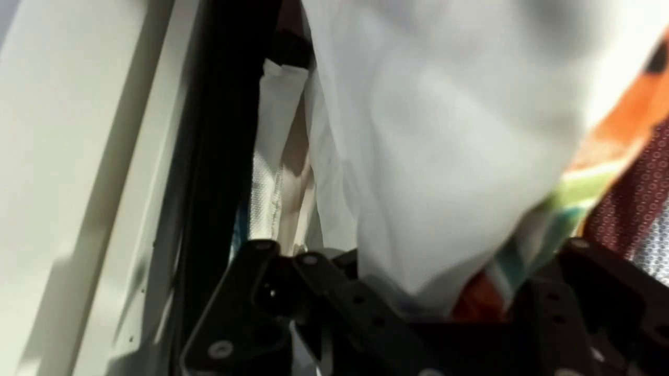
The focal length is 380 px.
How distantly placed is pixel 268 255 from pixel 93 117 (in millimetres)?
168

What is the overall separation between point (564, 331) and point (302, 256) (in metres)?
0.074

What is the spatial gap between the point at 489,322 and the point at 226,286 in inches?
2.76

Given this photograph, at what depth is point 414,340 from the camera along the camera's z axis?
78mm

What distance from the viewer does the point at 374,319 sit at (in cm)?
8.8

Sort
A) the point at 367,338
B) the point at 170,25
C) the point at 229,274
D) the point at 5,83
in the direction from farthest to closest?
1. the point at 170,25
2. the point at 5,83
3. the point at 229,274
4. the point at 367,338

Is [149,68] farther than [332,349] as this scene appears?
Yes

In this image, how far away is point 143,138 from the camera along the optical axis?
255 mm

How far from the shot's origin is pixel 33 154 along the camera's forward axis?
18.3 cm

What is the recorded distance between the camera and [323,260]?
122 millimetres

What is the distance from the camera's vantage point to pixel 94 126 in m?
0.225

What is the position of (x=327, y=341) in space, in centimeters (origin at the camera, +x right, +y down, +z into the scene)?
(-0.3, 4.2, 10.6)

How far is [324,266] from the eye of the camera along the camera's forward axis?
0.119 m

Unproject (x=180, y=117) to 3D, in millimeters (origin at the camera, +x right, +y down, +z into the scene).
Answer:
(-110, -51, 270)

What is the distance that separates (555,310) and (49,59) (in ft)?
0.753

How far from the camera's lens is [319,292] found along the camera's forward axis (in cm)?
10.7

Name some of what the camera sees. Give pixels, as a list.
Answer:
- white shirt [445,156]

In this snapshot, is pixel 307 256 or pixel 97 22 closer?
pixel 307 256
